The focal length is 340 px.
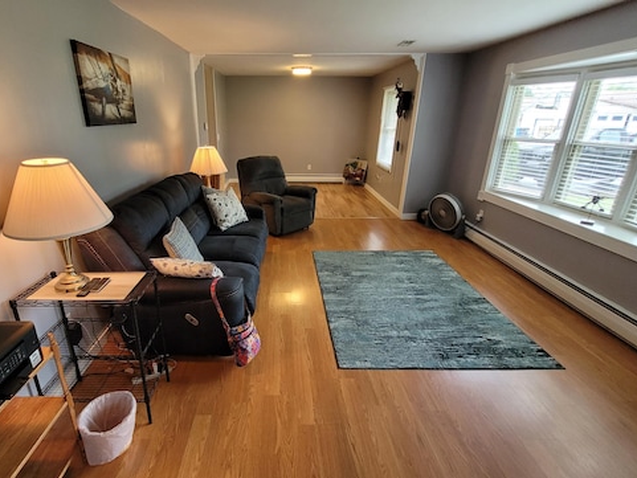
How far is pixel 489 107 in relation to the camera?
4225 millimetres

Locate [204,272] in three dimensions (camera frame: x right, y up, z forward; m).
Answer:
(-0.67, -0.19, 1.90)

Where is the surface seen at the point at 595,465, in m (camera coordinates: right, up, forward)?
(1.21, -1.00, 1.65)

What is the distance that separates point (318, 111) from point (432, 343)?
6163 millimetres

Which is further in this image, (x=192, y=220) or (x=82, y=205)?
(x=192, y=220)

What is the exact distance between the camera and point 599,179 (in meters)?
3.12

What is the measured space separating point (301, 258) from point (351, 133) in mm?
4859

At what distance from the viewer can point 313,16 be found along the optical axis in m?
2.75

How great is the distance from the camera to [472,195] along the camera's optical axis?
14.9 feet

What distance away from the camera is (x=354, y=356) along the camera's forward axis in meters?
2.19

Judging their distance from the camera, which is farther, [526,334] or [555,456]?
[526,334]

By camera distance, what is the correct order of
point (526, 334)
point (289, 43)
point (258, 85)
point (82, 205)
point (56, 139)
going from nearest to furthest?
point (82, 205) < point (56, 139) < point (526, 334) < point (289, 43) < point (258, 85)

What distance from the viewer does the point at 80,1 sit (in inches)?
73.4

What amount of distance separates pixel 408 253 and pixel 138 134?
2981 millimetres

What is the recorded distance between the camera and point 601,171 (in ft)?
10.1

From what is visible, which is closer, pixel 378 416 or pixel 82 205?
pixel 82 205

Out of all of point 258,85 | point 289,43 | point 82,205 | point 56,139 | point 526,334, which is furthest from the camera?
point 258,85

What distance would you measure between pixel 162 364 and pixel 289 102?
6.52 metres

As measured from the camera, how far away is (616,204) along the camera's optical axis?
2.97 meters

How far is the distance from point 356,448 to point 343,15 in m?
2.98

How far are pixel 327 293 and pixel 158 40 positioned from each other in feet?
9.44

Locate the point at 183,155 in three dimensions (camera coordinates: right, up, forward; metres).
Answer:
(-1.64, 1.01, 3.93)

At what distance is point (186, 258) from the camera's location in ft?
6.91
